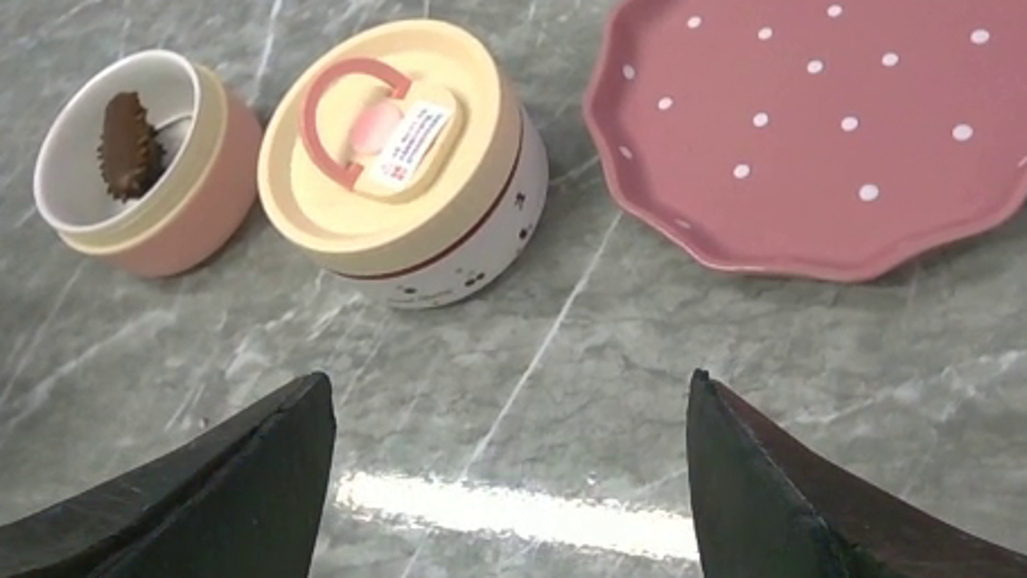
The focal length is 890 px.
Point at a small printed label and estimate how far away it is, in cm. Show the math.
Location: (420, 127)
Opposite edges: (384, 183), (435, 104)
Apparent size = √((435 - 384)² + (183 - 104)²) = 94 px
Physical size ≈ 3.9 cm
Distance = focal length · physical size / apparent size = 890 · 3.9 / 94 = 36.9 cm
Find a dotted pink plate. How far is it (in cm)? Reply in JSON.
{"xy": [847, 75], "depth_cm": 36.2}
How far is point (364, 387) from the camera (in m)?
0.401
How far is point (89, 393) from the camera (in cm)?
46.7
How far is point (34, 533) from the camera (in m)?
0.082
